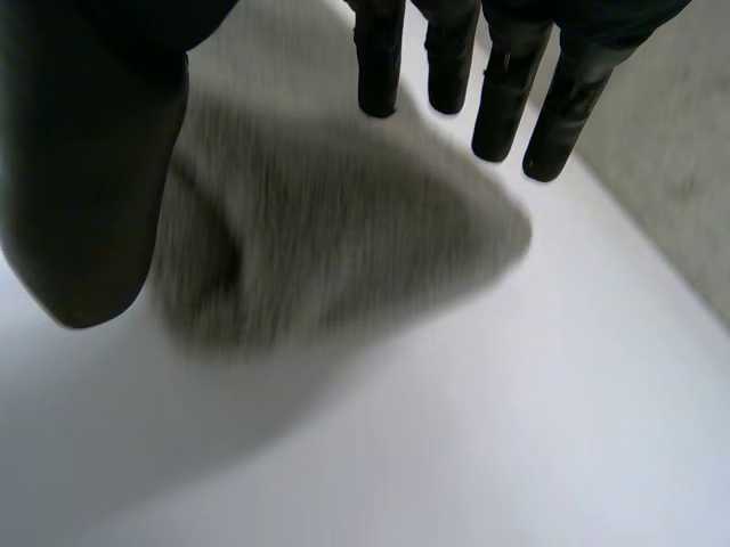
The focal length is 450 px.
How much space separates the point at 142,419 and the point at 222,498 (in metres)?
0.063

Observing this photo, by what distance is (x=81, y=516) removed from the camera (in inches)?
8.64

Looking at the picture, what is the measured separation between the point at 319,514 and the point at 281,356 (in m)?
0.099

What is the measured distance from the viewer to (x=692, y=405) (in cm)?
44.5

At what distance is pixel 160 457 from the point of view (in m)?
0.245

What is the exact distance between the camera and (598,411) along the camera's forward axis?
0.389 metres

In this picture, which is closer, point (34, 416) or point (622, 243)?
point (34, 416)

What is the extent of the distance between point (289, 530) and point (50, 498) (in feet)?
0.403

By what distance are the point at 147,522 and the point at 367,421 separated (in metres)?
0.140

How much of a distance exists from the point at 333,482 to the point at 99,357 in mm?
157

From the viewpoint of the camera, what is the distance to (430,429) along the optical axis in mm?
320

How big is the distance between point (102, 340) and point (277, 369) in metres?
0.105

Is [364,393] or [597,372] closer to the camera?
[364,393]

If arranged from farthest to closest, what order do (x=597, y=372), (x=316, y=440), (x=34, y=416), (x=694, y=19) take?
(x=694, y=19) > (x=597, y=372) > (x=316, y=440) > (x=34, y=416)

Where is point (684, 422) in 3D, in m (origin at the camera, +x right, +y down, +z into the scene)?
(0.311, 0.147, 0.427)

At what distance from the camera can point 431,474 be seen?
0.305 meters

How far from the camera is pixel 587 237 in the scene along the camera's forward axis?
51.3cm

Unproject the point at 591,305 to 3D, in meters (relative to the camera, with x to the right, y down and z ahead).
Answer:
(0.233, 0.037, 0.452)

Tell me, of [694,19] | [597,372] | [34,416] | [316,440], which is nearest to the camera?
[34,416]

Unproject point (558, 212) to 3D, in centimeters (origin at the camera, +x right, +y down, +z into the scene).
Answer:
(22.4, -6.5, 50.9)

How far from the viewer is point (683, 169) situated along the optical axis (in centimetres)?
55.5

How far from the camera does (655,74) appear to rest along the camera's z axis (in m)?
0.557

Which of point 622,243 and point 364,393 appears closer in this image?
point 364,393
